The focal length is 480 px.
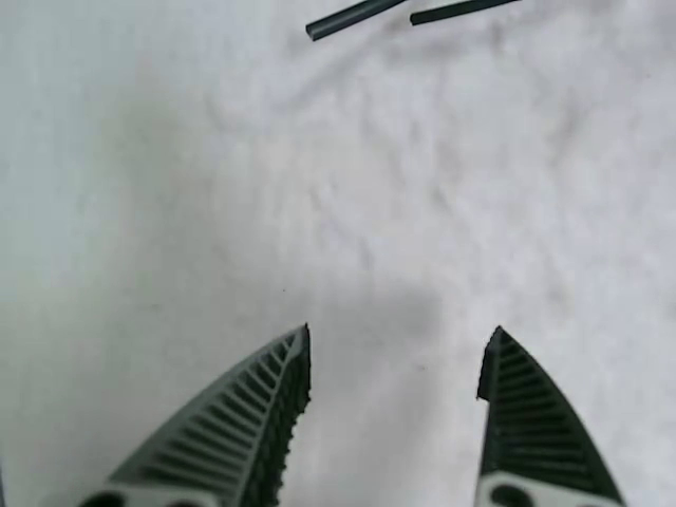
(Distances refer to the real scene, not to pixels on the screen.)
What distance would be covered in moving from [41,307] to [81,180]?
4.9 cm

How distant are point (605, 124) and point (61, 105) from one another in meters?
0.18

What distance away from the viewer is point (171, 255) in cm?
16.4

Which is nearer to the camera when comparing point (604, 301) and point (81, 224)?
point (604, 301)

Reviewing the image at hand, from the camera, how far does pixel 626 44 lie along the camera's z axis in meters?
0.14

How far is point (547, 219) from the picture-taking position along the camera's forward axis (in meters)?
0.14

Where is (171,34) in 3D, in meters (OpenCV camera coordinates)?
(-0.059, -0.078, 0.170)

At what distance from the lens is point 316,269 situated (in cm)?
15.2

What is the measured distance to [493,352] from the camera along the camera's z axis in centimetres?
11.0

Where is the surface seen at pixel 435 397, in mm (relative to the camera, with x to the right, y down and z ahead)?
(29, 42, 141)

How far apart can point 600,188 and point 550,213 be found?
0.01m

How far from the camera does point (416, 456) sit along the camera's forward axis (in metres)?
0.14

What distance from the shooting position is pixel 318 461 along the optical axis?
0.485 feet

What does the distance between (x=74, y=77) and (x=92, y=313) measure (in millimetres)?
88

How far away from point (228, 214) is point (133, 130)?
4.9 cm

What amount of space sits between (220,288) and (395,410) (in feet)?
0.23

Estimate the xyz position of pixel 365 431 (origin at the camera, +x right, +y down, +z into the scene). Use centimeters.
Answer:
(0.8, 5.4, 14.5)

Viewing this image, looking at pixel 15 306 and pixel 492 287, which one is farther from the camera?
pixel 15 306

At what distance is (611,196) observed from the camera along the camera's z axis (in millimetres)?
135

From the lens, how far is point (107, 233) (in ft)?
0.56

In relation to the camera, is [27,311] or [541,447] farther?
[27,311]

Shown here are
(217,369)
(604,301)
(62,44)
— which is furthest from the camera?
(62,44)

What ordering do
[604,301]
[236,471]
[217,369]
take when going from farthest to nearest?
[217,369] > [604,301] > [236,471]
